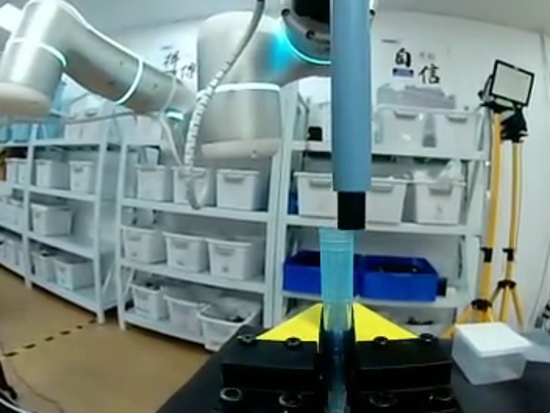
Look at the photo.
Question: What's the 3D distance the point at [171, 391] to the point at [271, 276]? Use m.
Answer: About 0.887 meters.

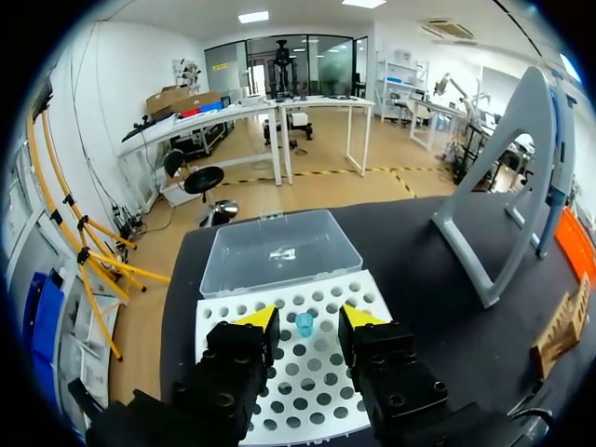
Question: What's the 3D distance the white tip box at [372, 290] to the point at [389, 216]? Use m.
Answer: About 0.180 meters.

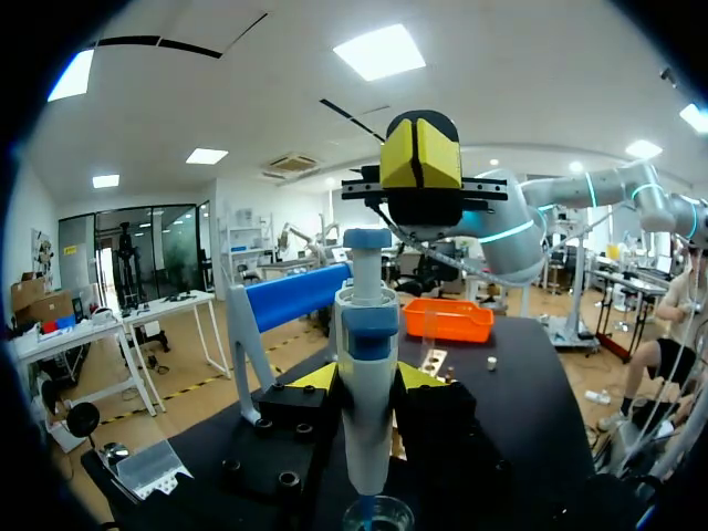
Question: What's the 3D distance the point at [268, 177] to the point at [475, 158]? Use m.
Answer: About 4.307 meters.

